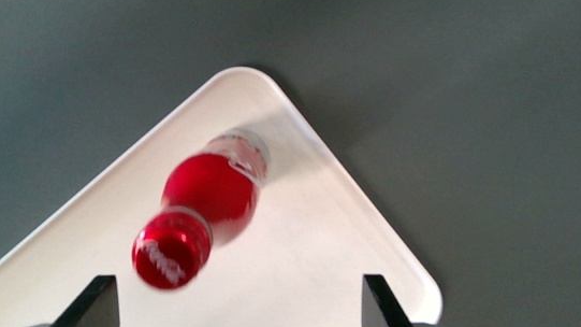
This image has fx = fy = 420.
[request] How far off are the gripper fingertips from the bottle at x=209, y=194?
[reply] 64 millimetres.
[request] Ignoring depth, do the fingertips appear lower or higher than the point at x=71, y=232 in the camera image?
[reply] Lower.
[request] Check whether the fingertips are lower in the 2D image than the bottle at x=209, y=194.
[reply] Yes.
